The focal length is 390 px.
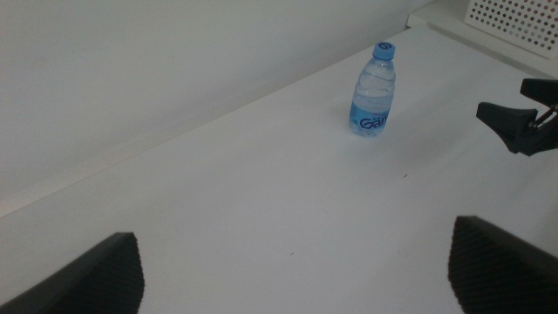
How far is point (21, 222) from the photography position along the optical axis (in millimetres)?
549

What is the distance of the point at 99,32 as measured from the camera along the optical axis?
545mm

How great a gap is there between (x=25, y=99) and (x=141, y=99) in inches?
6.45

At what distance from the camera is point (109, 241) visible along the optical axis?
108mm

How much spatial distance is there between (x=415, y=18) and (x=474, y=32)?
0.138 meters

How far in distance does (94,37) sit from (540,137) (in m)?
0.572

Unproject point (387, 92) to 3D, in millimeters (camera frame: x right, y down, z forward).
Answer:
(164, -104, 621)

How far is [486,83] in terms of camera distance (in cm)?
78.7

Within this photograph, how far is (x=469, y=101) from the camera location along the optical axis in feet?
2.432

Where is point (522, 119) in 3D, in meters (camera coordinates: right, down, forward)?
(0.273, -0.046, 0.452)

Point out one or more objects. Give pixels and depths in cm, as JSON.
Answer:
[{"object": "bottle", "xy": [373, 92], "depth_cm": 62.4}]

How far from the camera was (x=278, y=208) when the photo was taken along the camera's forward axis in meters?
0.570

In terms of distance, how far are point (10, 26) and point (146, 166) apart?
0.255 metres

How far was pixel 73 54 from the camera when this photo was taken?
540 mm

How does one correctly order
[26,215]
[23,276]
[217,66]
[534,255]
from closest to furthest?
[534,255] → [23,276] → [26,215] → [217,66]

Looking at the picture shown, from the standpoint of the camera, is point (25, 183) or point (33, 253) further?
point (25, 183)

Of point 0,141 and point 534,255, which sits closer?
point 534,255

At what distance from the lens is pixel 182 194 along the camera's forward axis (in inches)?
23.24
